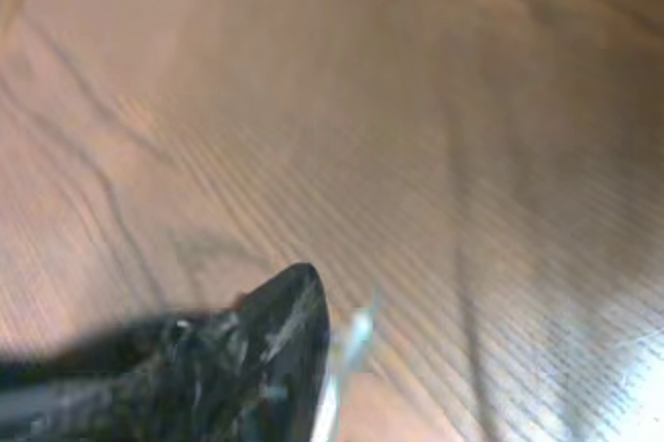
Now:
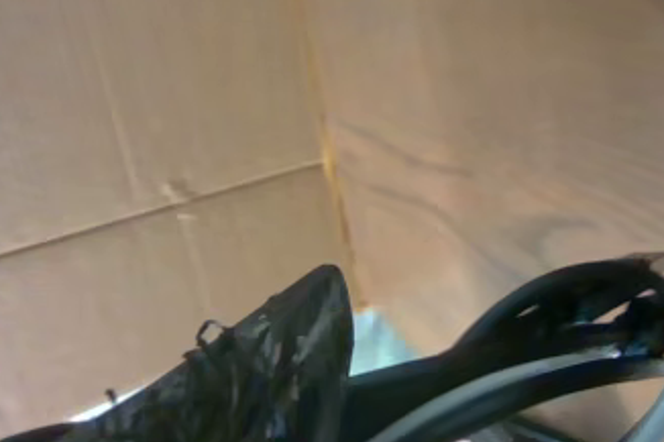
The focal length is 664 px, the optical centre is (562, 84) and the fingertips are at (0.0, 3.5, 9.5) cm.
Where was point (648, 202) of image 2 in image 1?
[337, 271]
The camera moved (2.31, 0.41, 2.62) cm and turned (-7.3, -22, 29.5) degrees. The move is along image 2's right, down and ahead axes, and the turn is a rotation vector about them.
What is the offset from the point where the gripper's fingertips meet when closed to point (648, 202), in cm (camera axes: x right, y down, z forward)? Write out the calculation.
Same point in image 1: (337, 271)
Lens distortion: small
Corrected for the turn = (337, 271) rotated by (7.3, 22, -29.5) degrees = (685, 199)
Shift in x = 685 − 648 = 37 px
Pixels from centre = 685 − 562 = 123 px
Depth = (focal length × move right − pixels from centre × move ahead) / shift = (664 × 2.31 − 123 × 2.62) / 37 = (1533.84 − 322.26) / 37 = 1211.58 / 37 = 32.7 cm
Right of the camera = (x − centre x) × depth / focal length = (648 − 562) × 32.7 / 664 = 4.2 cm
Down from the camera = (y − centre y) × depth / focal length = (202 − 84) × 32.7 / 664 = 5.8 cm
From the fingertips = (right, down, depth) − fingertips = (4.2, 5.8, 32.7) − (0.0, 3.5, 9.5) = (4.2, 2.3, 23.2) cm
If I closed now, would that point be between the fingertips? no
